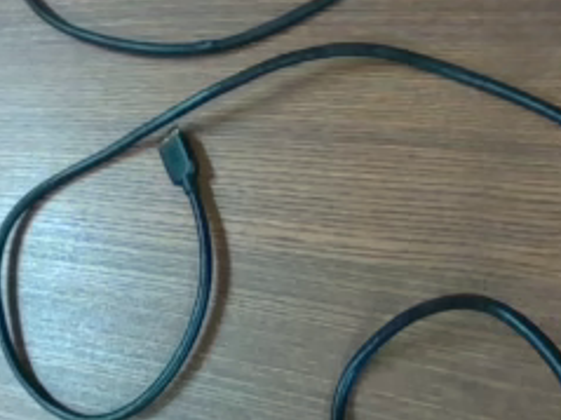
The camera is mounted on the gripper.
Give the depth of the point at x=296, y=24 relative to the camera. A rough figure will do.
around 363 mm
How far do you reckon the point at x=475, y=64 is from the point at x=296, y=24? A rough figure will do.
around 82 mm
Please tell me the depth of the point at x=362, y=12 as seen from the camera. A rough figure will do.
around 356 mm
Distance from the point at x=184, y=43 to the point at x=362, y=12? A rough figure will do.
around 85 mm
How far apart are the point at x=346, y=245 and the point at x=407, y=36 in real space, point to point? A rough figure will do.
around 96 mm
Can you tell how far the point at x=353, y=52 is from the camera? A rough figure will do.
around 348 mm
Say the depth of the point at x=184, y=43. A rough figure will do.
around 373 mm
